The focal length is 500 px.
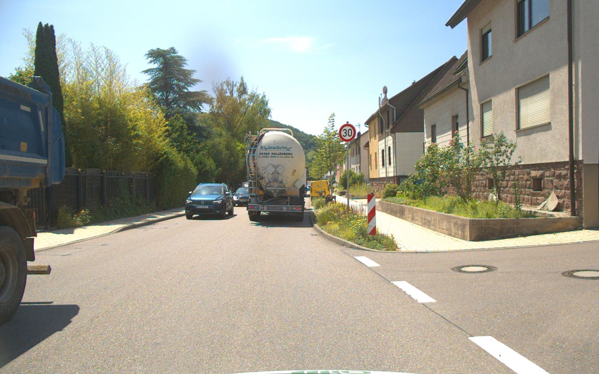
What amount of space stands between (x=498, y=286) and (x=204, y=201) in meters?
18.3

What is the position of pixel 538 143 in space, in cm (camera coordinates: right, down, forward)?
(674, -111, 1450)

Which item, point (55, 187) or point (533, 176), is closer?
point (55, 187)

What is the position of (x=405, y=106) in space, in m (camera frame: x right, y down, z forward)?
(7.84, -5.73, 38.93)

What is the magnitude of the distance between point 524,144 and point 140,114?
19.2 meters

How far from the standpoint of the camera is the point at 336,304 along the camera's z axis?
6579 millimetres

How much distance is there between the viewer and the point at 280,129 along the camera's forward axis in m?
21.3

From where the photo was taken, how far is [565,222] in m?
12.3

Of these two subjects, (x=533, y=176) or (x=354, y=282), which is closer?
(x=354, y=282)

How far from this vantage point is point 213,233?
54.8 feet

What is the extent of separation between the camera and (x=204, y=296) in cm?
707

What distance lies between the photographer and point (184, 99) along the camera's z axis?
56365 mm

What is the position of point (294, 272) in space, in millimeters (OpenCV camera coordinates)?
(-175, 1528, 9118)

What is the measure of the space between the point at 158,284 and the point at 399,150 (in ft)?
104

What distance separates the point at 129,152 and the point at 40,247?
57.0 ft

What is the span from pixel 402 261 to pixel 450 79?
16.8 m

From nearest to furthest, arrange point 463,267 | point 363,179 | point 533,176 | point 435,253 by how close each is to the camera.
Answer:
point 463,267 < point 435,253 < point 533,176 < point 363,179

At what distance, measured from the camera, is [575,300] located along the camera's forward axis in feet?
20.5

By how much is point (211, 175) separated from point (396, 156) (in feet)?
51.5

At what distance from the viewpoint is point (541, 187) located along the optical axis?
14861mm

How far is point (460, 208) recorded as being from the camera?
14216mm

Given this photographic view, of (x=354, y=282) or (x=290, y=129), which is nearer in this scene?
(x=354, y=282)

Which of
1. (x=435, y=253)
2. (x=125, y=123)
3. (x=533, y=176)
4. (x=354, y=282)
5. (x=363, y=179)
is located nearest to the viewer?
(x=354, y=282)
